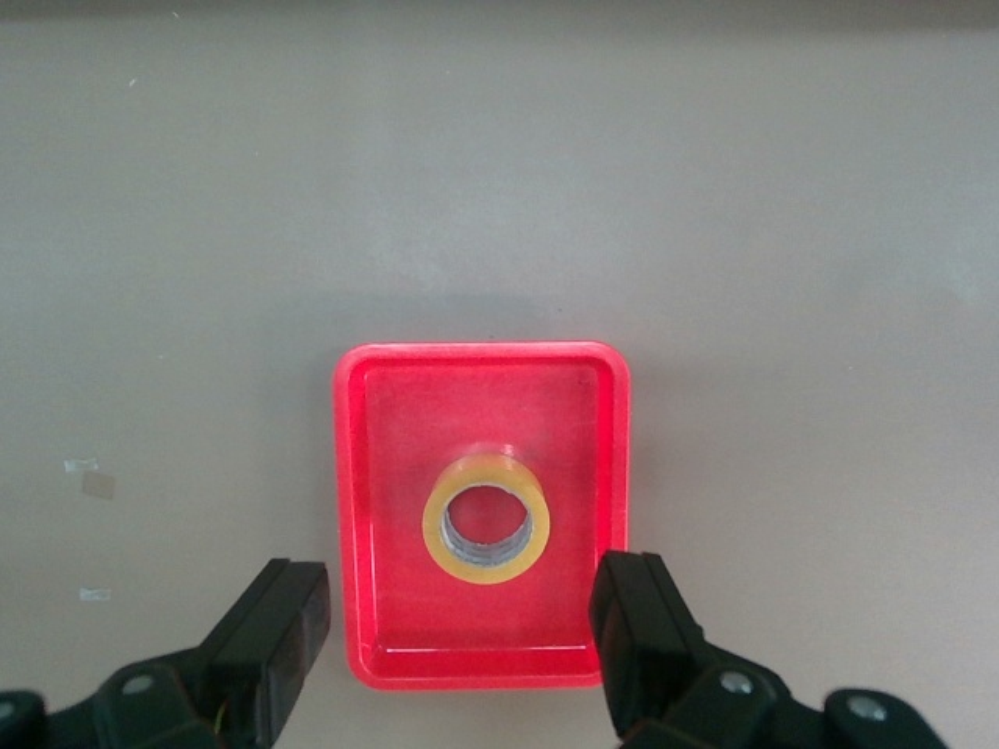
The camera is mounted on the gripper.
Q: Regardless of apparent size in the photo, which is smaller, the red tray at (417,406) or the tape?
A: The tape
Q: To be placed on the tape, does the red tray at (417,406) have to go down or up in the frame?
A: Down
